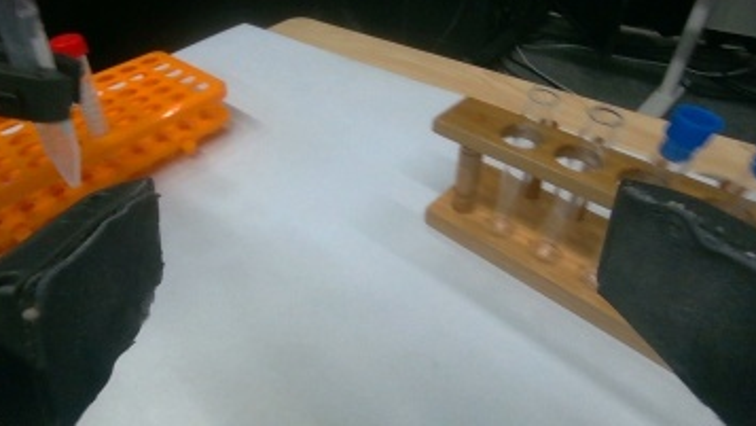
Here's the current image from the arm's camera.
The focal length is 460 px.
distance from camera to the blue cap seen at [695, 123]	7.1 in.
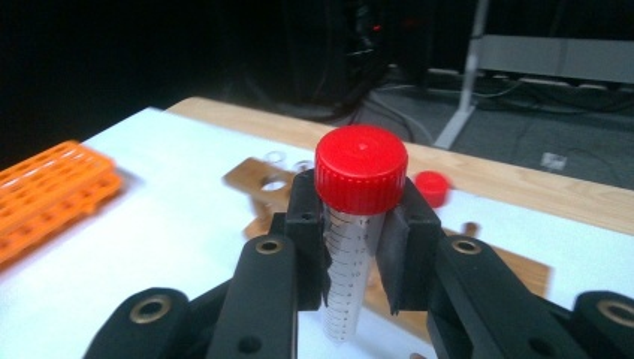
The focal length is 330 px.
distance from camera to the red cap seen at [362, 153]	2.5 in.
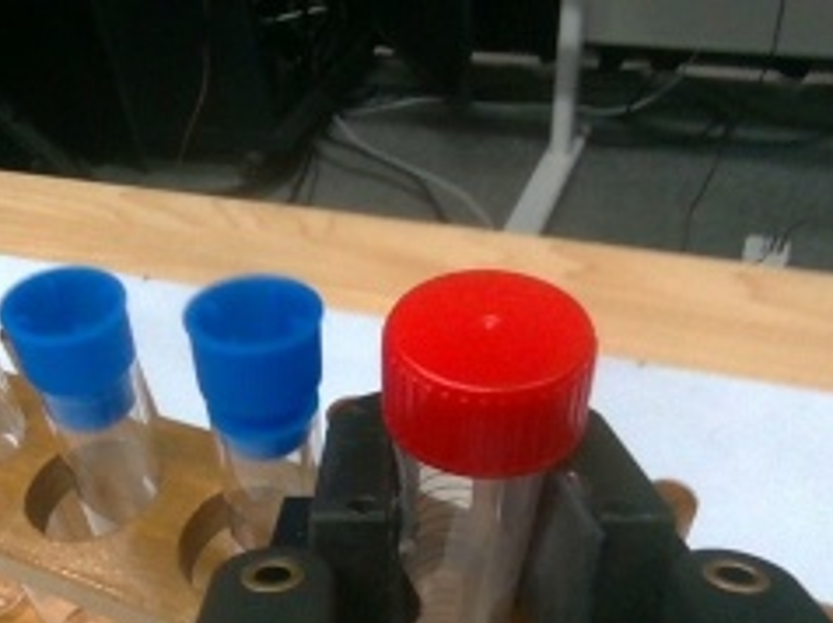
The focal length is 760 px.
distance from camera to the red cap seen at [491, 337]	2.6 in.
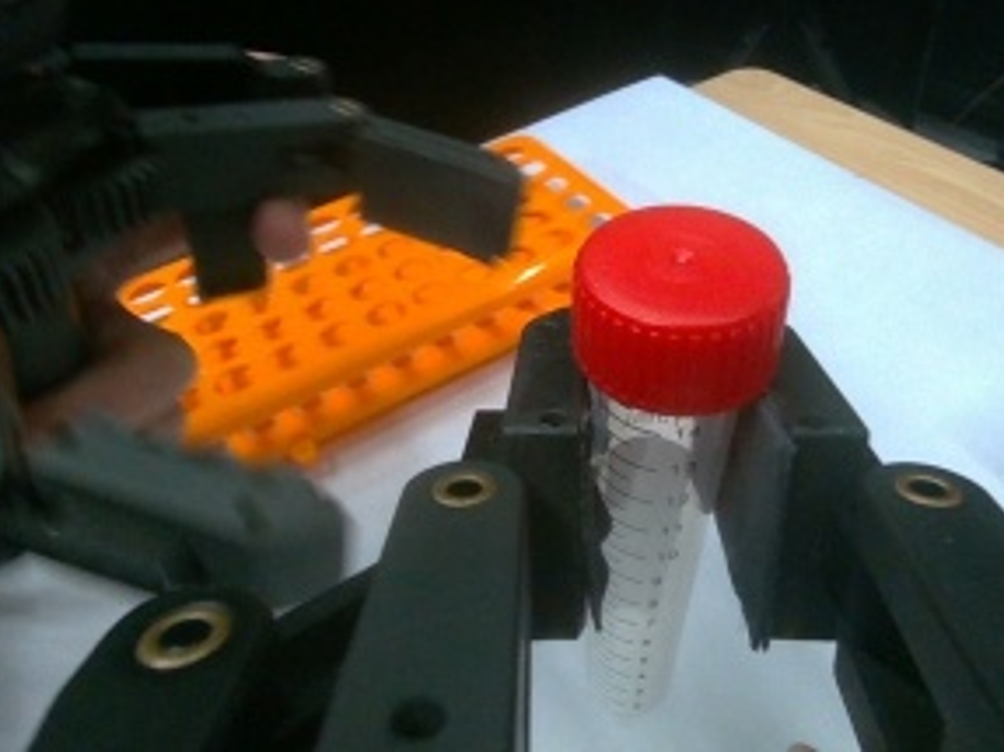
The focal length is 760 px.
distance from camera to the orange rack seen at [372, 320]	13.3 in.
